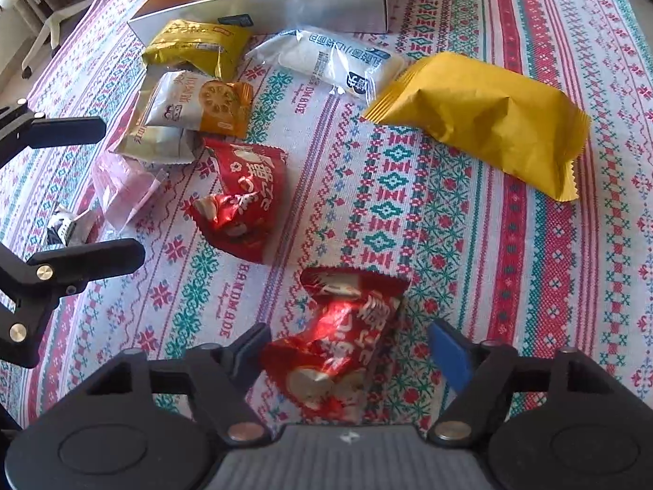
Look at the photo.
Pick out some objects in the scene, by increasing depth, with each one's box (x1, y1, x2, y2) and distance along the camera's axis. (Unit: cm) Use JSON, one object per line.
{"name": "red snack packet", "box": [261, 268, 408, 422], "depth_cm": 12.1}
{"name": "large yellow packet", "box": [363, 52, 590, 201], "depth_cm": 14.3}
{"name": "red snack packet", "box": [187, 139, 287, 263], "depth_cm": 16.5}
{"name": "pink plastic packet", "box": [91, 151, 167, 233], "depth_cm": 17.9}
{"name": "clear plastic wrapped packet", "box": [245, 27, 409, 104], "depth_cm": 19.7}
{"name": "beige snack packet", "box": [110, 66, 202, 164], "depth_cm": 19.7}
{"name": "small yellow snack packet", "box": [143, 71, 253, 139], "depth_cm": 19.8}
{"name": "small yellow snack packet", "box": [142, 20, 251, 81], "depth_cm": 21.5}

